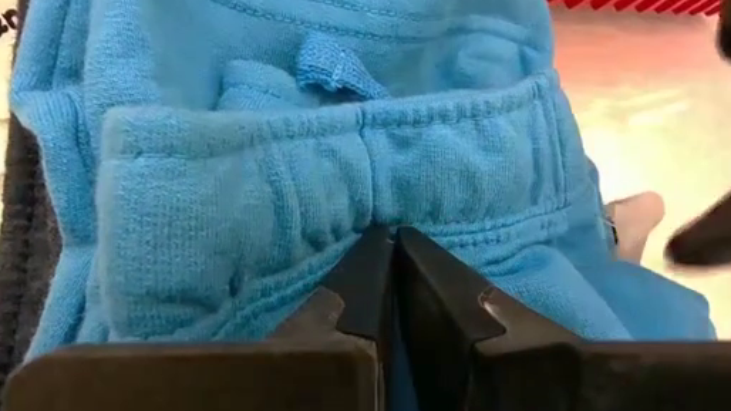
> Determine whether the teal-blue cloth seen at (279, 95) is within 20 millimeters of the end-effector fingertips. (yes/no)
no
